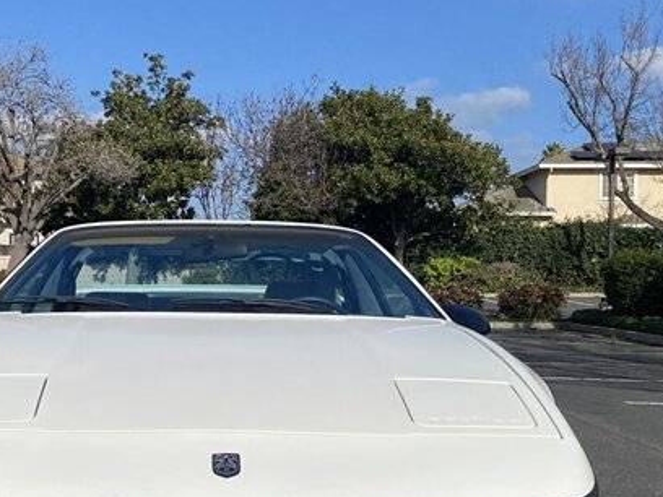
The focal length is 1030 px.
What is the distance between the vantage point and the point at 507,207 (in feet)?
132

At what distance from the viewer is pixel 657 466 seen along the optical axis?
21.5ft

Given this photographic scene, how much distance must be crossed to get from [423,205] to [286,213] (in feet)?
15.4

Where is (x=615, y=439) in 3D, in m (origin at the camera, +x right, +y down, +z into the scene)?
(1.98, 1.35, 7.47)

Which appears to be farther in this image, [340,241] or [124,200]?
[124,200]

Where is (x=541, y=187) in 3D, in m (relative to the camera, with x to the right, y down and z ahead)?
(10.07, -2.88, 51.88)

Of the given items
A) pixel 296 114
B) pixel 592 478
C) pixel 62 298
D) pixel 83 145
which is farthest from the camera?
pixel 296 114

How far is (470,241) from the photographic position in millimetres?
38005

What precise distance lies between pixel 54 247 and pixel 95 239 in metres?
0.18

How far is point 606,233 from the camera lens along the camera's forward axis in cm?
4041

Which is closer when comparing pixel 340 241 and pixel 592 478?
pixel 592 478

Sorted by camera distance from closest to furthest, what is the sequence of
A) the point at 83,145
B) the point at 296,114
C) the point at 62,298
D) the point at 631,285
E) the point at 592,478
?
the point at 592,478 < the point at 62,298 < the point at 631,285 < the point at 83,145 < the point at 296,114

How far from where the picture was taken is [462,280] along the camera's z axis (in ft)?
84.4

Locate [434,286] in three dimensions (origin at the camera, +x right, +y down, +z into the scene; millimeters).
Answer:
(2504, 957, 25840)

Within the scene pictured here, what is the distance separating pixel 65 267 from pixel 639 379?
9.09 metres

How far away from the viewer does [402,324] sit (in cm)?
355

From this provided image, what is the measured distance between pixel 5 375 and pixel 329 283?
5.34 ft

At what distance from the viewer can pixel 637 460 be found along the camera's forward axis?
22.1 ft

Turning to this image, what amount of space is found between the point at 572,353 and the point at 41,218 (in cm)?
2003

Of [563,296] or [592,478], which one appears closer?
[592,478]

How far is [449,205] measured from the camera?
36.1 meters

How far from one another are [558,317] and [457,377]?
21.4 meters

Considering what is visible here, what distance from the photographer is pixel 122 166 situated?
30904mm
